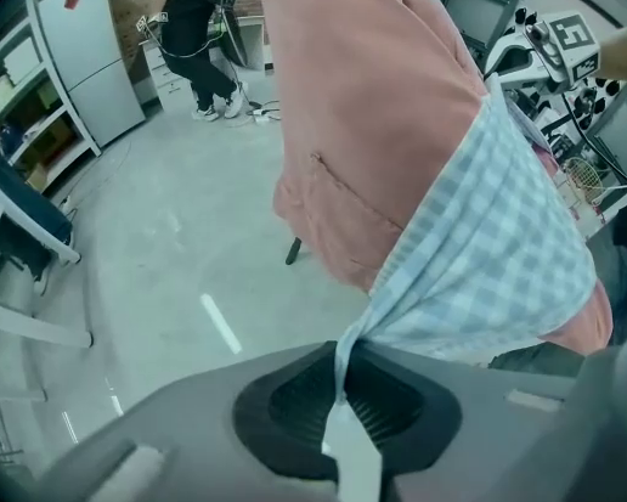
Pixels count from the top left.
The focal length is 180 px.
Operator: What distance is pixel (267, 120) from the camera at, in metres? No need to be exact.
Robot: 1.16
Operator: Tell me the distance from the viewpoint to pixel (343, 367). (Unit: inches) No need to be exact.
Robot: 4
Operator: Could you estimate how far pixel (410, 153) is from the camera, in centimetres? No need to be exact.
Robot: 12
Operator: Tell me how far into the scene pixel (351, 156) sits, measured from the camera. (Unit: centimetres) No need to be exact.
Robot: 16
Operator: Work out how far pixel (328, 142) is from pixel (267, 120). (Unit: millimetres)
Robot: 1335
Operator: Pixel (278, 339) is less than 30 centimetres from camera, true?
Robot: Nope.
